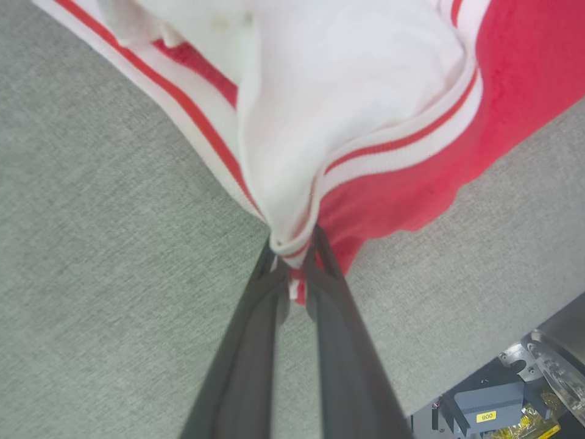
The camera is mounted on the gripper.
What's the distance to the surface at 205,225 from the camera position?
A. 12.5 cm B. 7.3 cm
A
Along the viewing direction, how far away is the surface at 535,263?
A. 29.2 cm B. 14.8 cm C. 7.5 cm D. 3.8 cm
B
Distance of the surface at 68,248 from the lens?
A. 7.0 cm B. 12.4 cm
B
How much distance lies between the surface at 535,263 and the surface at 194,99, point to point?
A. 18.2 cm B. 29.2 cm C. 46.8 cm D. 75.0 cm
A
Work out how much farther the surface at 423,230 lies from the camera than the surface at 194,99 does.
A. 1.4 cm B. 2.7 cm C. 10.2 cm D. 5.3 cm
B
Which lies at the greater depth: the surface at 329,314 or the surface at 186,228?
A. the surface at 186,228 B. the surface at 329,314
A
Let me check the distance from the surface at 68,248 to the surface at 423,230.
A. 9.2 cm B. 15.2 cm
B
